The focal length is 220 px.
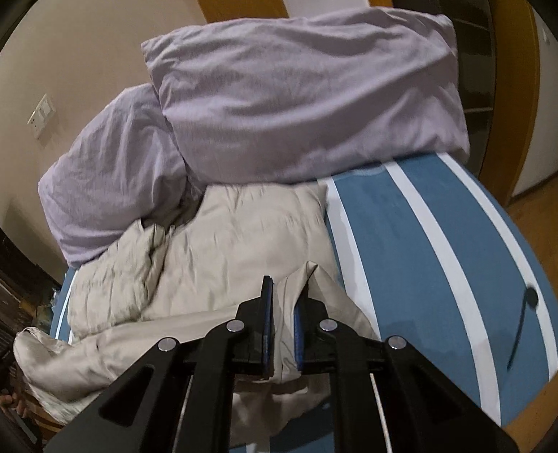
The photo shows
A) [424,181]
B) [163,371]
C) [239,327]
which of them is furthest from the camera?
[424,181]

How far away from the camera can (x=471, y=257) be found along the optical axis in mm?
209

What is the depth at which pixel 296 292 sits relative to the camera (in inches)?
4.02

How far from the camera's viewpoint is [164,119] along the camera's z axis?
0.38 meters

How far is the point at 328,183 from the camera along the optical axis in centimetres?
38.1

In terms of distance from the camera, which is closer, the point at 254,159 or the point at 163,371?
the point at 163,371

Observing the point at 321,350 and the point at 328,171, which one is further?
the point at 328,171

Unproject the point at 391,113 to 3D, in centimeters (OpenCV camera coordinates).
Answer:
(19.6, -19.9, 31.7)

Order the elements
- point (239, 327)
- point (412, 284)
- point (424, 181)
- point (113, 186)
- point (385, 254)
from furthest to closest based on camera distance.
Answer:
point (113, 186) > point (424, 181) > point (385, 254) > point (412, 284) > point (239, 327)

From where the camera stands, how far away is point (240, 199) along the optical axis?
39.2 centimetres

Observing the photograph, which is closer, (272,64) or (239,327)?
(239,327)

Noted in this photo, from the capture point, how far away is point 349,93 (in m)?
0.30

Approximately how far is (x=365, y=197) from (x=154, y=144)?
0.42 m

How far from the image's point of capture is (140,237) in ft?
1.05

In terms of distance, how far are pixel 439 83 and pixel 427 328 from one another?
45.3 centimetres

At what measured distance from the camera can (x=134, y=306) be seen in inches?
10.06

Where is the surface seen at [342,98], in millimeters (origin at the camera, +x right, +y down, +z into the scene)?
(101, -205, 303)

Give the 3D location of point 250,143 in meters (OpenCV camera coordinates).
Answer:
(-0.046, -0.134, 0.340)

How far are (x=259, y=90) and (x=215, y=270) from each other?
0.884 ft

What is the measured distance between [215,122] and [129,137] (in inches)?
8.22

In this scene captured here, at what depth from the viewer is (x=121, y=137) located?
35.6 centimetres

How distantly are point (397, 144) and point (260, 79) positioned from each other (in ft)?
0.85

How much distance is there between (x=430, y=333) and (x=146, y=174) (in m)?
0.55
